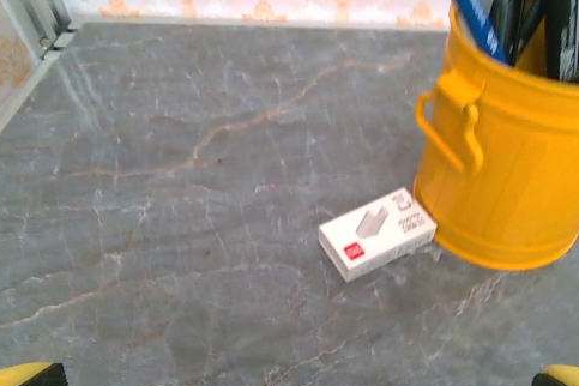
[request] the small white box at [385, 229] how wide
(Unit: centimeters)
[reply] 3 centimeters
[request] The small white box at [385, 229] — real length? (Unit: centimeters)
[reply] 6 centimeters
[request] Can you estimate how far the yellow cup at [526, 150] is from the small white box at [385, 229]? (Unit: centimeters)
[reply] 8 centimeters
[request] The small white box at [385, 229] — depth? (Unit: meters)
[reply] 0.25 meters
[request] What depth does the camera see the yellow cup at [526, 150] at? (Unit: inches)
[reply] 7 inches
